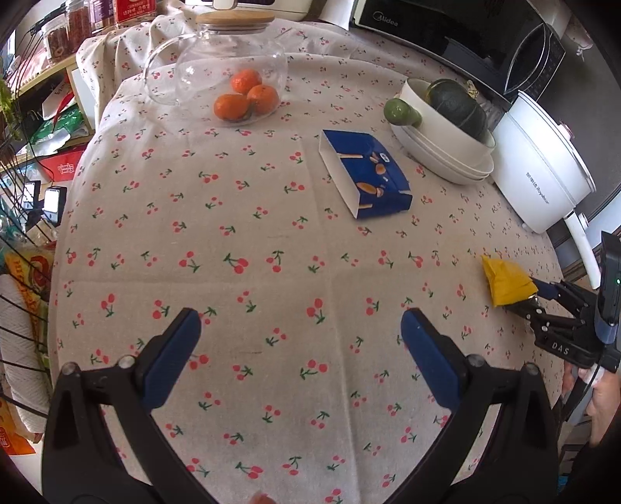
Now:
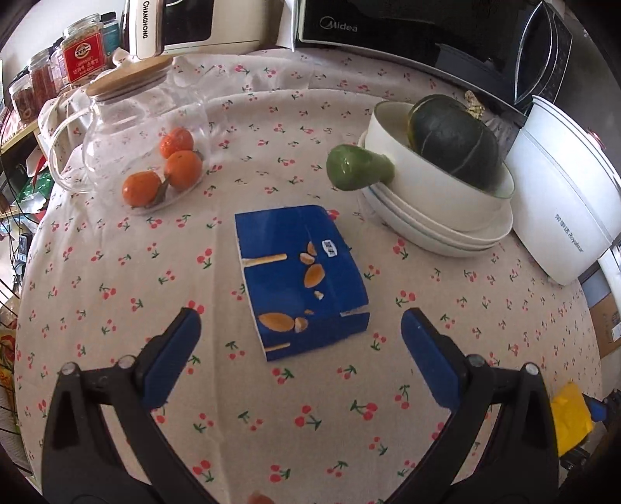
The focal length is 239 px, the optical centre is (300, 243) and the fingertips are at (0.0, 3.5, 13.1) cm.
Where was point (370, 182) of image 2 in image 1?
[407, 123]
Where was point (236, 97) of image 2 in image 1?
[296, 55]
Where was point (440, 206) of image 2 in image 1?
[449, 144]
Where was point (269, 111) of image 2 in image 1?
[319, 70]
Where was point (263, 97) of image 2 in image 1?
[317, 58]
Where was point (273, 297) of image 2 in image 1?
[361, 175]
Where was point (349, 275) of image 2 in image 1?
[398, 173]
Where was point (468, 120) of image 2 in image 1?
[467, 98]
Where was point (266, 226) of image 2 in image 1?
[345, 139]
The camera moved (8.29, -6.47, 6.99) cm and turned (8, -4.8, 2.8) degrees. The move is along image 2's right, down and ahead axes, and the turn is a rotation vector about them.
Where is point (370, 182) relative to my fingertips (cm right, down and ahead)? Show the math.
In image 1: (407, 123)
Lens distortion: too large to triangulate
Estimated depth ≈ 14.9 cm
Right of the camera ≈ 4.6 cm
Down from the camera ≈ -4.1 cm
From the fingertips = (right, down, depth) − fingertips = (4.6, -4.1, 14.9) − (0.0, 3.5, 13.1) = (4.6, -7.6, 1.8) cm
Would closing now pinch that exact spot? no
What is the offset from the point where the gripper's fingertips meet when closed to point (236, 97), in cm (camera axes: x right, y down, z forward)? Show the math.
In image 1: (296, 55)
Lens distortion: too large to triangulate
Estimated depth ≈ 24.2 cm
Right of the camera ≈ -7.7 cm
Down from the camera ≈ -17.6 cm
From the fingertips = (right, down, depth) − fingertips = (-7.7, -17.6, 24.2) − (0.0, 3.5, 13.1) = (-7.7, -21.1, 11.1) cm
Would closing now pinch that exact spot? no
